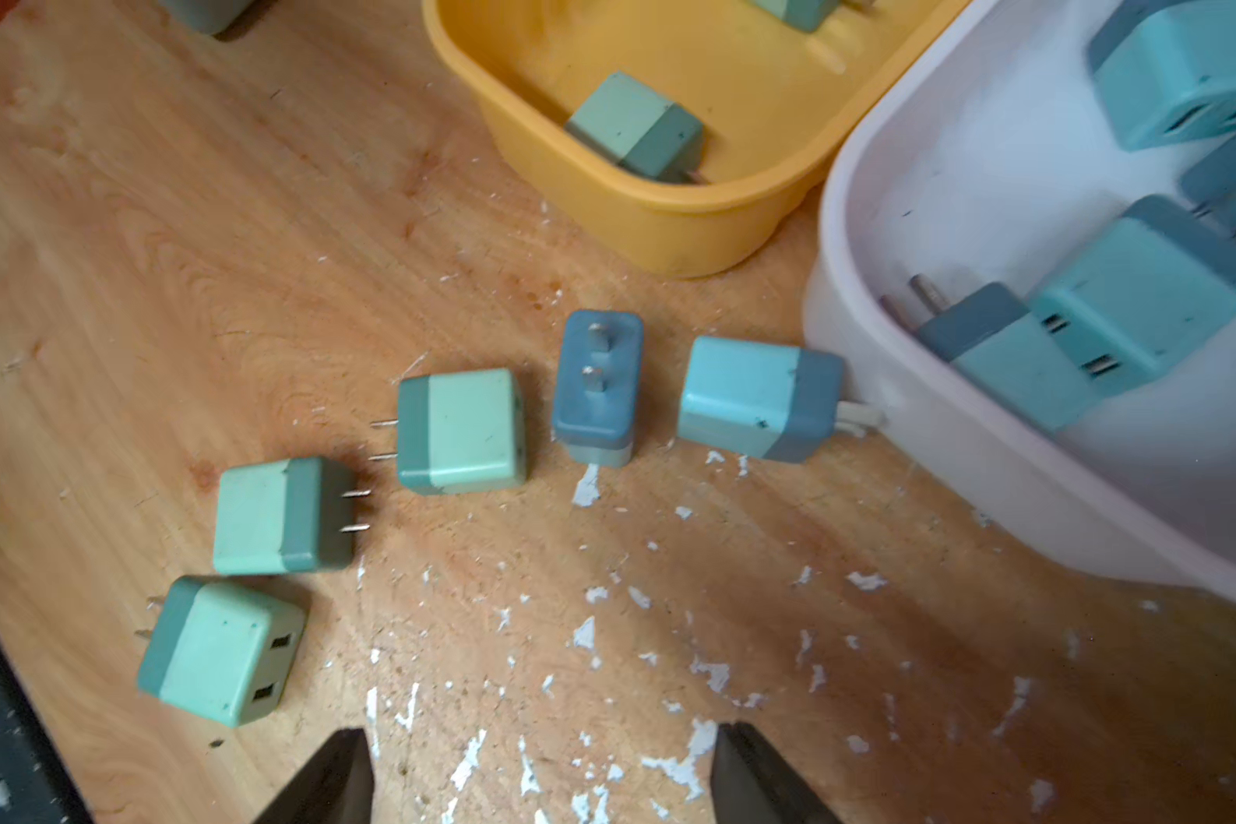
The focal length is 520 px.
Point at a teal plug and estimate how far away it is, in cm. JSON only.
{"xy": [216, 663], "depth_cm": 18.9}
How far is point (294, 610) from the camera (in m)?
0.208
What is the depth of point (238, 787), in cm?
20.5
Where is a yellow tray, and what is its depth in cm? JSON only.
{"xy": [777, 89], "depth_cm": 22.7}
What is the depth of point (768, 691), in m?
0.180
